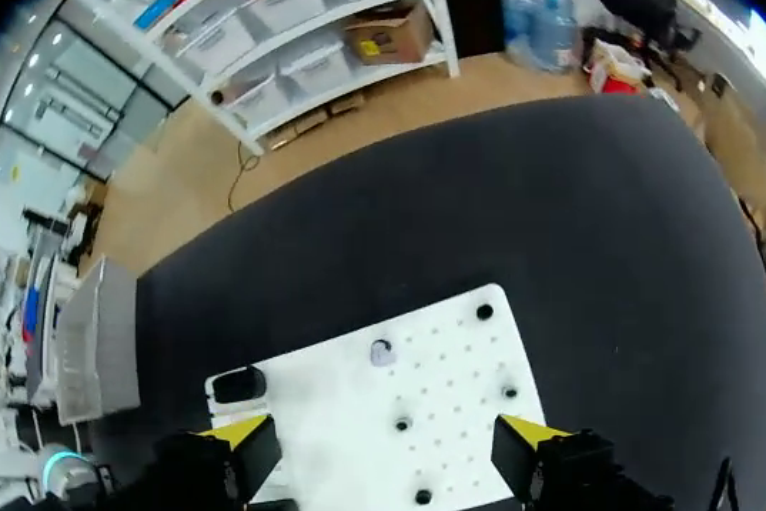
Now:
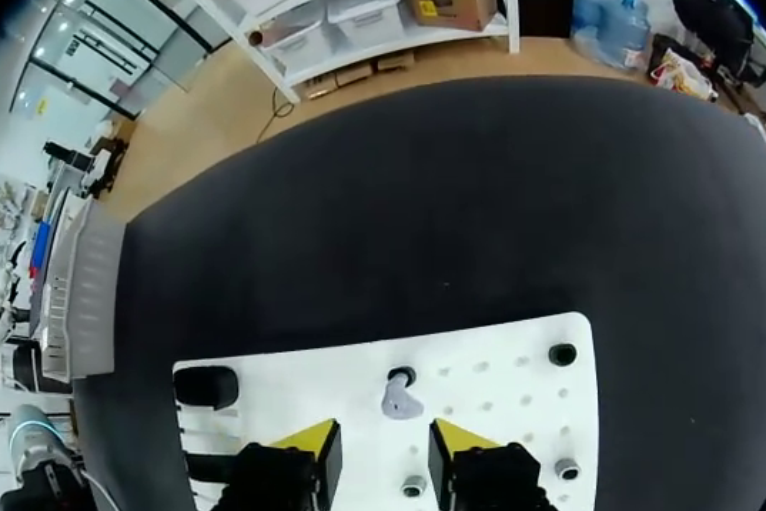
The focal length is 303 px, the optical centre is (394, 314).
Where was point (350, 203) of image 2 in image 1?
[329, 240]
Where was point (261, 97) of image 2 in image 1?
[227, 154]
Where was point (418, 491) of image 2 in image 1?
[406, 426]
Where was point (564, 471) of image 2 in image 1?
[505, 392]
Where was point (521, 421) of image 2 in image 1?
[468, 363]
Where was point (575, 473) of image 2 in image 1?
[514, 392]
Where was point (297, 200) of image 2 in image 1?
[290, 243]
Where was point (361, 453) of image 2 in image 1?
[361, 409]
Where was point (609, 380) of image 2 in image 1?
[529, 325]
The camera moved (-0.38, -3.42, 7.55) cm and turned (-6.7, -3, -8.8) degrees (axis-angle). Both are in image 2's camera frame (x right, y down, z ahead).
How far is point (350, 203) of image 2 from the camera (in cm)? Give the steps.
In image 1: (329, 240)
Lens distortion: small
Without the rotation = (329, 240) rotated by (6.7, 3, 8.8) degrees = (358, 194)
Shift in y = 194 − 203 = -9 px, too small to triangulate
Estimated depth ≈ 18.2 cm
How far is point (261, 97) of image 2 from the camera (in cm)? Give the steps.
In image 1: (227, 154)
Lens distortion: too large to triangulate
Estimated depth ≈ 135.3 cm
